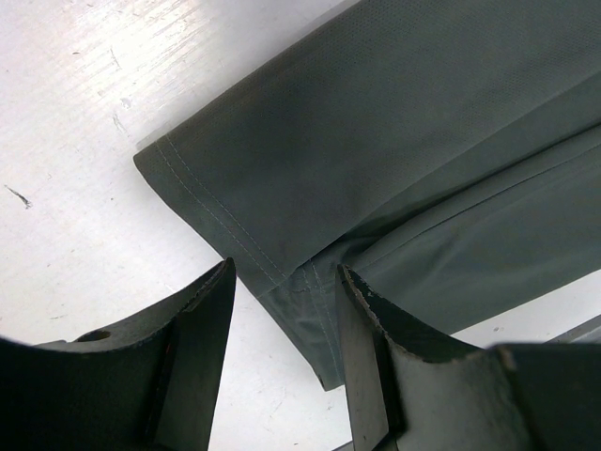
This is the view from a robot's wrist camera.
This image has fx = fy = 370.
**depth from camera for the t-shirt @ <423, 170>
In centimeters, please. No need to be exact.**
20cm.

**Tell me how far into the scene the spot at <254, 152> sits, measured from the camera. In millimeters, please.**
181mm.

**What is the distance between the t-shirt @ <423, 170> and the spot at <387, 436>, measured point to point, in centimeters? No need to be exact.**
15cm.

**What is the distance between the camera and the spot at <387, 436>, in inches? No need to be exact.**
3in.

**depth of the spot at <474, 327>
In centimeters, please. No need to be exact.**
28cm.

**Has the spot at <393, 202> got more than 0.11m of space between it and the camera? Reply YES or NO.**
YES.

